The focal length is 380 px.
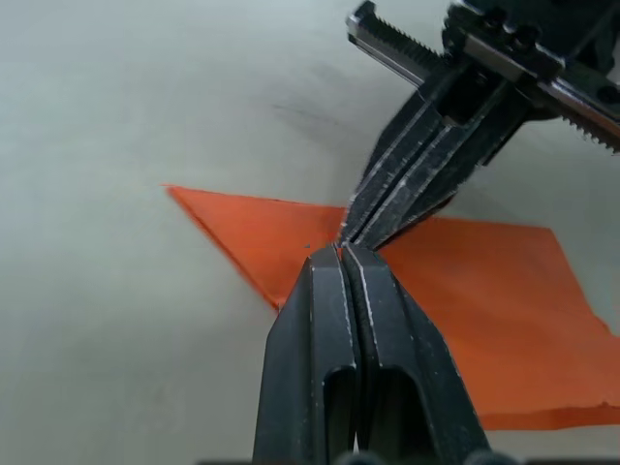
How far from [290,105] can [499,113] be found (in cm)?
11.1

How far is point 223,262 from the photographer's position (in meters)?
0.137

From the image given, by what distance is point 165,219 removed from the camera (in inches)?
5.70

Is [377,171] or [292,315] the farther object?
[377,171]

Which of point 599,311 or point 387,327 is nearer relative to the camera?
point 387,327

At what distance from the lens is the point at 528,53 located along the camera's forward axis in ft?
0.358

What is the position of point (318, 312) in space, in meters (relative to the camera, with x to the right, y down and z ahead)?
(0.001, 0.014, 0.066)

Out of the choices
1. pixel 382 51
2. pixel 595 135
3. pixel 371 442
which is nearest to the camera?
pixel 371 442

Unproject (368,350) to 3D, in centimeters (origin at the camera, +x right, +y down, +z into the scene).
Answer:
(0.9, 1.9, 6.2)

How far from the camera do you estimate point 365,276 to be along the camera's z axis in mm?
73

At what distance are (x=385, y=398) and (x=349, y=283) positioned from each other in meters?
0.022

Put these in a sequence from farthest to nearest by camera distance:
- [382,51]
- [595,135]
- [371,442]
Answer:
[382,51]
[595,135]
[371,442]

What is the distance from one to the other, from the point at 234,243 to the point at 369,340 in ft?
0.283

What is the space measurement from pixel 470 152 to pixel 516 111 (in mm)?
20

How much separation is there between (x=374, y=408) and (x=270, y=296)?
0.233 ft

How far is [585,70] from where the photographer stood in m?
0.106

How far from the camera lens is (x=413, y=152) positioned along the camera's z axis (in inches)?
4.51

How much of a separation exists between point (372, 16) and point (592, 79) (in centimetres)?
8.4

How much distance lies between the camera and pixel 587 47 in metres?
0.112

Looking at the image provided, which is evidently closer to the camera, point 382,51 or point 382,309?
point 382,309

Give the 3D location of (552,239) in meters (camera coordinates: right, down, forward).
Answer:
(0.118, 0.004, 0.184)

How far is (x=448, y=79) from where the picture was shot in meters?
0.124

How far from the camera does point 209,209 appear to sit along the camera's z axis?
0.485 feet
